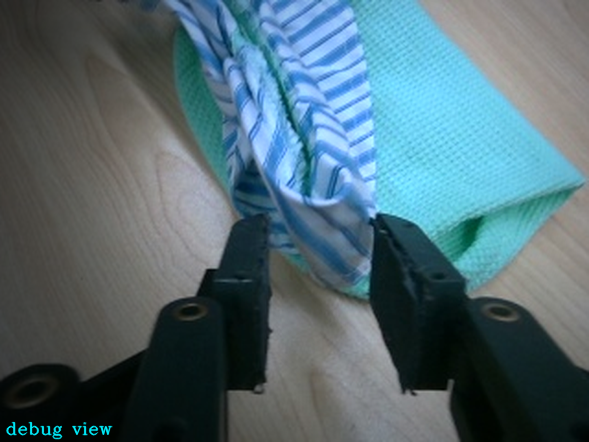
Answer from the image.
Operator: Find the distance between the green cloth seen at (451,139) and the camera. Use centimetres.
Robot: 15.7
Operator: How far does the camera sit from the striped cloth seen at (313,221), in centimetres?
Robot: 9.6
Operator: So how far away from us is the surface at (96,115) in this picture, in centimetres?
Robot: 15.7
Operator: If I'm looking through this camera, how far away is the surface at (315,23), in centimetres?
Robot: 16.3
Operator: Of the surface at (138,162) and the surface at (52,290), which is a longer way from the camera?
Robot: surface at (138,162)
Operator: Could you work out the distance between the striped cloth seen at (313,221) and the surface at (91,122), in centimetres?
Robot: 11.1
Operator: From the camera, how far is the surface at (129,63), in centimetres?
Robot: 16.8
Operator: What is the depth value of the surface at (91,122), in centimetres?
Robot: 15.6
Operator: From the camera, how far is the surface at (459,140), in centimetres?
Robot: 15.7
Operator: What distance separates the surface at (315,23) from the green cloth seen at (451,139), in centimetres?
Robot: 7.2
